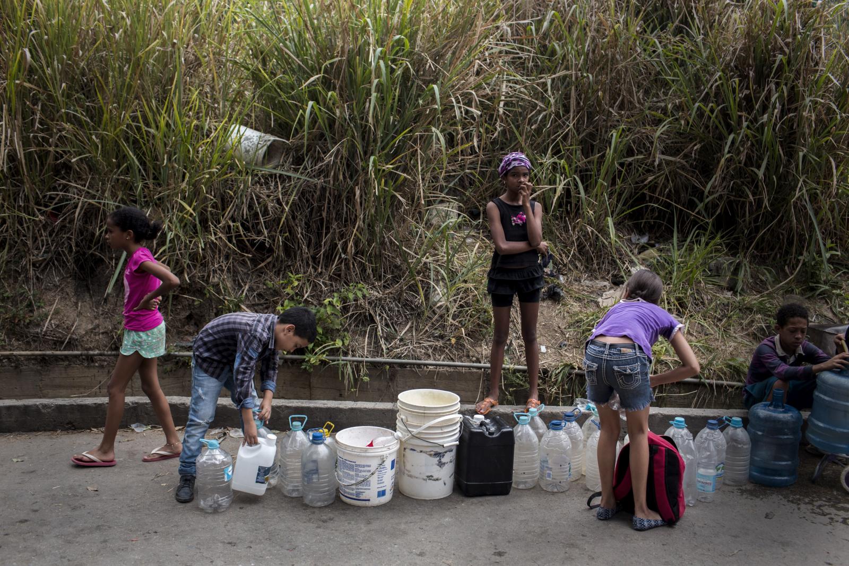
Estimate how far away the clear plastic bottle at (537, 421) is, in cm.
495.7
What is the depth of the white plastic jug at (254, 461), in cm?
420.3
